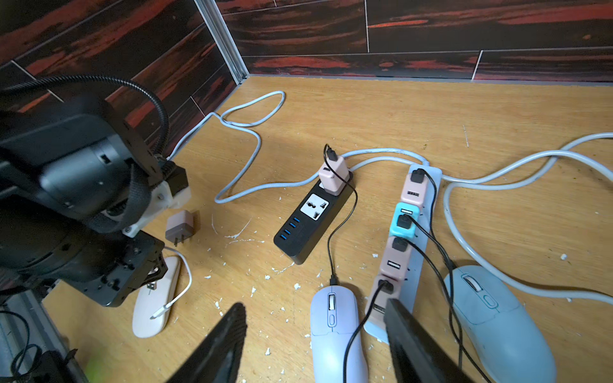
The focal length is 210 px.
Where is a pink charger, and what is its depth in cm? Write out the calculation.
Pixel: (179, 226)
Edges: (173, 215), (186, 239)
Size in pixels = √((186 - 173)² + (239 - 215)²) = 27 px
Real size ≈ 4.9 cm
Depth = focal length · real size / size in pixels = 210 · 4.9 / 27 = 38.1 cm
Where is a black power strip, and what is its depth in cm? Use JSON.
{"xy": [298, 239], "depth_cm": 30.9}
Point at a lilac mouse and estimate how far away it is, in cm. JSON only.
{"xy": [335, 325], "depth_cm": 23.6}
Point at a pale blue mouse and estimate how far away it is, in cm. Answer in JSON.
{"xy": [497, 318], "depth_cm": 20.5}
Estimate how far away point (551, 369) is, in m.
0.187
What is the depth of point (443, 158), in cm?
35.5
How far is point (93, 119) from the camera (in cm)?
14.0
